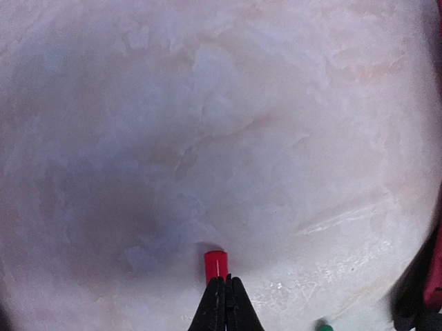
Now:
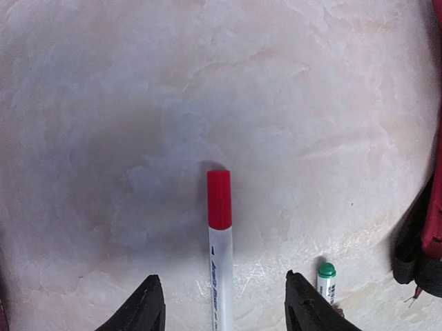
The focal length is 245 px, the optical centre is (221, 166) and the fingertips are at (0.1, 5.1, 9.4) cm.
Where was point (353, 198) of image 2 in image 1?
[354, 264]
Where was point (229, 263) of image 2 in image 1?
out of view
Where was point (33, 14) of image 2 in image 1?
[17, 73]
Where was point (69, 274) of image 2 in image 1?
out of view
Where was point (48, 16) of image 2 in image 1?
[32, 77]
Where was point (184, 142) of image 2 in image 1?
[179, 223]
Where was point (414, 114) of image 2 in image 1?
[420, 166]
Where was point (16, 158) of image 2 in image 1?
[15, 229]
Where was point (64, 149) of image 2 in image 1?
[61, 225]
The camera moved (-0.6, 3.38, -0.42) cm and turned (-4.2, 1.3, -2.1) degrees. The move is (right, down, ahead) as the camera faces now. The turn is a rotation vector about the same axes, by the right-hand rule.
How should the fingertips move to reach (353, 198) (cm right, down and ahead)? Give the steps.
Match in image 1: (354, 264)
Lens distortion: too large to triangulate
Depth ≈ 13.9 cm
Right of the camera ≈ 8.4 cm
Down from the camera ≈ 2.1 cm
Offset = (right, down, depth) - fingertips = (8.4, 2.1, 13.9) - (0.1, 5.1, 9.4) = (8.3, -3.0, 4.5) cm
If I closed now, would that point be between the fingertips? no
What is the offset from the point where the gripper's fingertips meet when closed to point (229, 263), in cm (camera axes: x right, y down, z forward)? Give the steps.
Match in image 1: out of view, so can't triangulate
Depth ≈ 13.6 cm
Right of the camera ≈ 0.5 cm
Down from the camera ≈ 5.8 cm
Offset = (right, down, depth) - fingertips = (0.5, 5.8, 13.6) - (0.1, 5.1, 9.4) = (0.4, 0.7, 4.2) cm
If I closed now, would that point be between the fingertips? no
